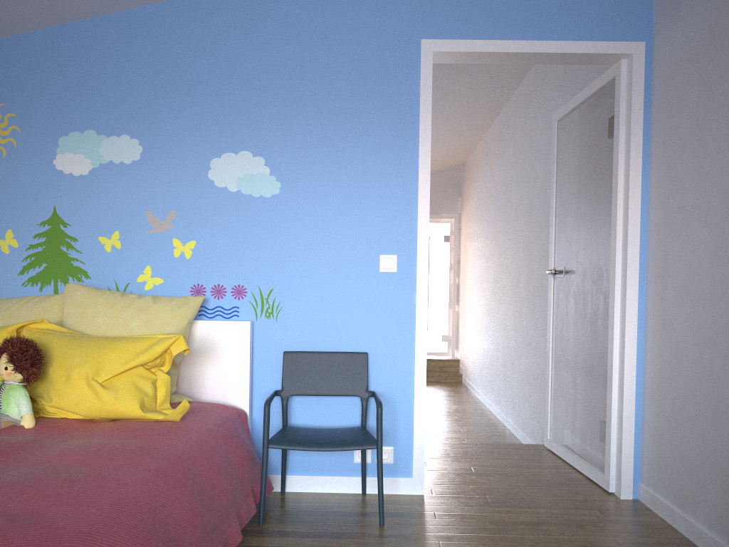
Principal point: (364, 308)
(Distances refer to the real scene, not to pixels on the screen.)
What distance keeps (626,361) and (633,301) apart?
281 millimetres

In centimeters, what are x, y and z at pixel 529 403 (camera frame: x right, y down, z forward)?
(133, 77, 509)

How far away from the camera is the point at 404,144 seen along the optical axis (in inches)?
116

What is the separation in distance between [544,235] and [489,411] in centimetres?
254

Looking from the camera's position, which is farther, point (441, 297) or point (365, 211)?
point (441, 297)

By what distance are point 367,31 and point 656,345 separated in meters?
1.95

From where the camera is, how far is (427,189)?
294 centimetres

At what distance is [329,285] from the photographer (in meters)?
2.97

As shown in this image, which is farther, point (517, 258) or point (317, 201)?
point (517, 258)

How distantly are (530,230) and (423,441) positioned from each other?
2.74m

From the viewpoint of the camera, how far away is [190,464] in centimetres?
202

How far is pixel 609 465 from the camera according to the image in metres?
3.04

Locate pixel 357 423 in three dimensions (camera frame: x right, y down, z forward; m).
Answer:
(-0.04, 0.54, 2.98)

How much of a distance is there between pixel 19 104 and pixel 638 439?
331cm

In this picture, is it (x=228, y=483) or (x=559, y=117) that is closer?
(x=228, y=483)

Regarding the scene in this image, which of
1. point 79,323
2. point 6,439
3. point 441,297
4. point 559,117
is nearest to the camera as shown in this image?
point 6,439

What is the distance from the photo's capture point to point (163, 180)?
117 inches

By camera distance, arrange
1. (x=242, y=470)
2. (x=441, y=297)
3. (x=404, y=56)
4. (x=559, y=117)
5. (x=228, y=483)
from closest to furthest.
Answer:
1. (x=228, y=483)
2. (x=242, y=470)
3. (x=404, y=56)
4. (x=559, y=117)
5. (x=441, y=297)

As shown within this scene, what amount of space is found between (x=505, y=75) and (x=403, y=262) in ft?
9.94

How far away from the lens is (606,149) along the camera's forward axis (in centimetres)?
316

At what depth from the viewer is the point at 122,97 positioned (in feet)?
9.72

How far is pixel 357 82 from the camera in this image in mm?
2942

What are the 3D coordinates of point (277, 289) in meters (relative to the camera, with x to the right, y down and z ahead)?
(-0.41, -0.09, 2.97)
